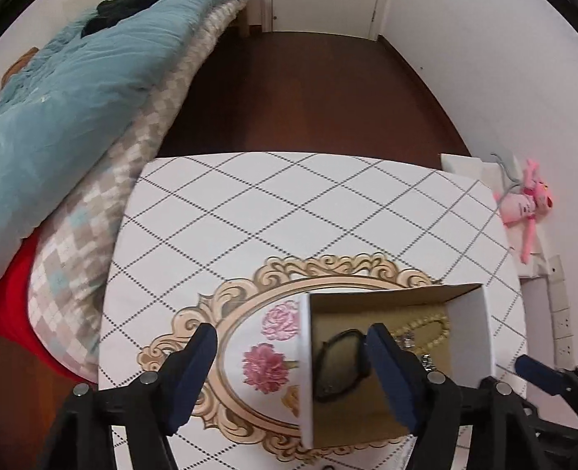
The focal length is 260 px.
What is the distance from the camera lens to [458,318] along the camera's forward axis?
0.216m

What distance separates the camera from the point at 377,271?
262 mm

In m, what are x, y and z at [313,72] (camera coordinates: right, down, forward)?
(0.138, -0.925, 1.229)

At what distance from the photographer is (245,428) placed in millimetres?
187

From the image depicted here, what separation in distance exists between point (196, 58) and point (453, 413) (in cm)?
78.2

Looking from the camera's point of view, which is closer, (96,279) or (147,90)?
(96,279)

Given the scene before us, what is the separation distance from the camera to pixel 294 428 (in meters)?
0.189

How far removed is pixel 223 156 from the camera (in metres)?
0.326

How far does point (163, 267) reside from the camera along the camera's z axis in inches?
10.05

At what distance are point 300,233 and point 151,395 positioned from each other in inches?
9.11

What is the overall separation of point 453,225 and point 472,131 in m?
0.923

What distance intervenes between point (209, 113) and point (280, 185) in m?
0.951

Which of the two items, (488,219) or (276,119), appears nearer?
(488,219)

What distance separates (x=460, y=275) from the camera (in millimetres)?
263

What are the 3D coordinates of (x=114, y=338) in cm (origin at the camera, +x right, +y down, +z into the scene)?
(-19.3, 10.9, 21.5)

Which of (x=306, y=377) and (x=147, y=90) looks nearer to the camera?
(x=306, y=377)

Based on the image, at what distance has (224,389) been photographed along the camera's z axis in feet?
0.668

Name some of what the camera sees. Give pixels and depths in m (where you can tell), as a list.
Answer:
- black bracelet (339, 367)
- teal duvet (59, 101)
- white cloth (288, 209): 0.292 m
- ornate floral mat (246, 350): 0.223 m
